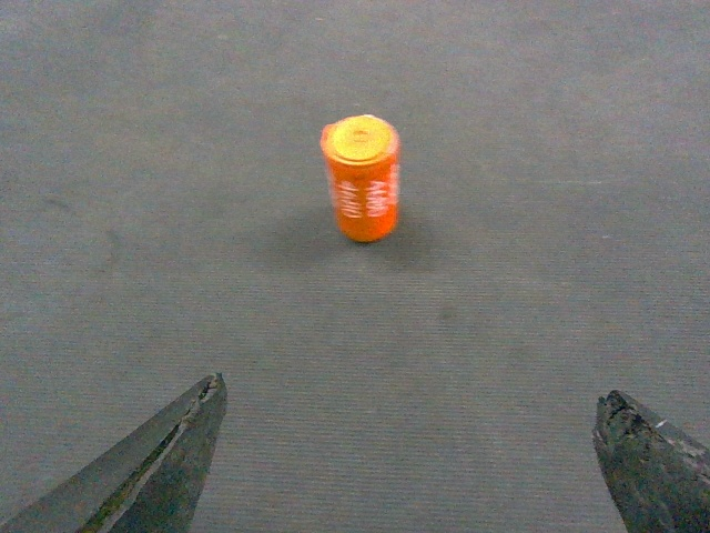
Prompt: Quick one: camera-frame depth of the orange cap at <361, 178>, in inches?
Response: Maybe 10.1in.

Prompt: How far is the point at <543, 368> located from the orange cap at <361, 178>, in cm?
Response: About 15.5cm apart.

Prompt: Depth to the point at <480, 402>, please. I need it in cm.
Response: Approximately 25.7cm.

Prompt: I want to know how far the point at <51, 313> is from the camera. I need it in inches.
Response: I'd say 11.8in.

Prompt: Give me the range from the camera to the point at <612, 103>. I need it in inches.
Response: 14.3in or so.

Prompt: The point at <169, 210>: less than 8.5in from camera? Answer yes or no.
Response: no

